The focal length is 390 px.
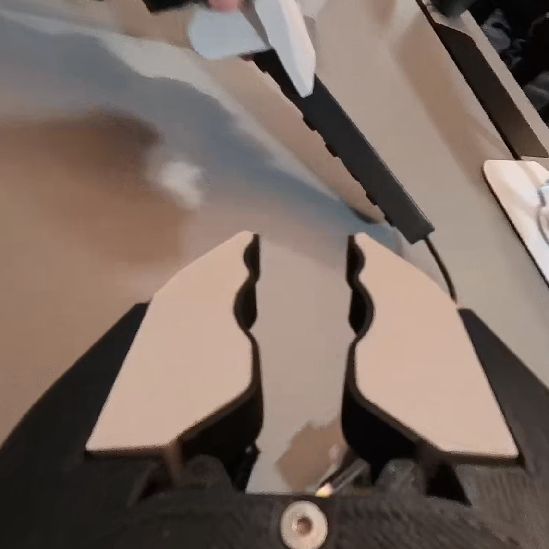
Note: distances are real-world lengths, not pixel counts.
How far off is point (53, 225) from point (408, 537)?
0.667 ft

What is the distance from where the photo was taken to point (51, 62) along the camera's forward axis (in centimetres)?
23.8

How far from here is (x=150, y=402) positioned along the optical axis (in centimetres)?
7.4

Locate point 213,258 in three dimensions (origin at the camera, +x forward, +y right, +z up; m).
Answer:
(0.114, -0.017, 0.005)

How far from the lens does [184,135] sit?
0.258 m

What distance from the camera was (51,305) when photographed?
18.4cm

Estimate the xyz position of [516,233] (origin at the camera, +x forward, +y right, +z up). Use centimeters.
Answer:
(39.5, 26.3, 4.6)

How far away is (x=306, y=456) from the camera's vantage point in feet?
0.665

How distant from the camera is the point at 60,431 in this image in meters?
0.070

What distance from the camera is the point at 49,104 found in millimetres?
226

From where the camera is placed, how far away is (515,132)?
515 millimetres

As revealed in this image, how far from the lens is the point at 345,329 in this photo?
0.811 feet

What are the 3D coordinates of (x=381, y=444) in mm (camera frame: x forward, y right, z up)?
(71, 20, -31)
